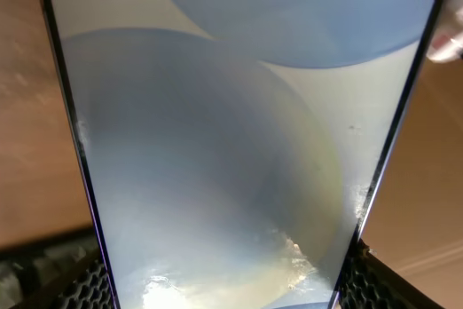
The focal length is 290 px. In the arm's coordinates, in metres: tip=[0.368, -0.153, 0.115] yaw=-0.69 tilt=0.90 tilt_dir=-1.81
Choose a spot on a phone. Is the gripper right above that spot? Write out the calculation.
Phone: pixel (236, 98)
Where the gripper would land: (211, 262)
Error right in the picture ≈ 0.023 m
Error up in the picture ≈ 0.038 m
Picture right, in the arm's axes = (cos(yaw), sin(yaw)) = (cos(-0.69), sin(-0.69)) = (0.771, -0.637)
Picture up, in the arm's axes = (-sin(yaw), cos(yaw)) = (0.637, 0.771)
Move = error right · picture right + error up · picture up = 0.023 · (0.771, -0.637) + 0.038 · (0.637, 0.771) = (0.042, 0.015) m
New position = tip + move = (0.368, -0.153) + (0.042, 0.015) = (0.410, -0.138) m
Length of the move = √(0.042² + 0.015²) = 0.045 m
Lined up (within 0.02 m)? 0.045 ≥ 0.02, so no
